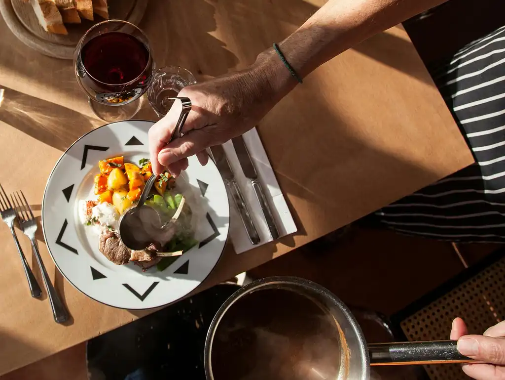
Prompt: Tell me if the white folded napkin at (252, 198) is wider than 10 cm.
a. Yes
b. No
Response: b. No

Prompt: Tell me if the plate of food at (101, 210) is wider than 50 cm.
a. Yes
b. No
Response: b. No

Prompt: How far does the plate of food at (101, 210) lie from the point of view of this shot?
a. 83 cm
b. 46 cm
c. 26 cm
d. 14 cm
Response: a. 83 cm

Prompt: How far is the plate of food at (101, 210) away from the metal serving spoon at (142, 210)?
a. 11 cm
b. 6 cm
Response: b. 6 cm

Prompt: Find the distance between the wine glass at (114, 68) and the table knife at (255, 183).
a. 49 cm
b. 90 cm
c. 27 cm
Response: c. 27 cm

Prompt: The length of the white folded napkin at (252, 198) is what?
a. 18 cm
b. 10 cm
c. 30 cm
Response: a. 18 cm

